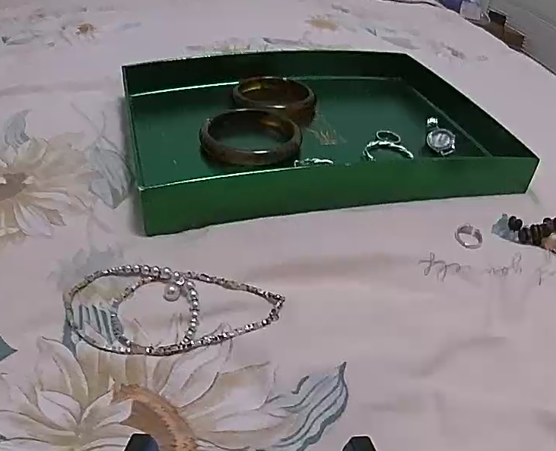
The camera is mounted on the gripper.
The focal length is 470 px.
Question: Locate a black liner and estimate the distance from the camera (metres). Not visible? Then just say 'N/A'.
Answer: N/A

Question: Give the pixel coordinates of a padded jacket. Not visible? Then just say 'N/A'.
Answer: N/A

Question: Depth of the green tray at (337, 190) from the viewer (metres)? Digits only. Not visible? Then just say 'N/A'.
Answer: 0.288

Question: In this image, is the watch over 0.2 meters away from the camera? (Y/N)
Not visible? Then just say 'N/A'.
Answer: Y

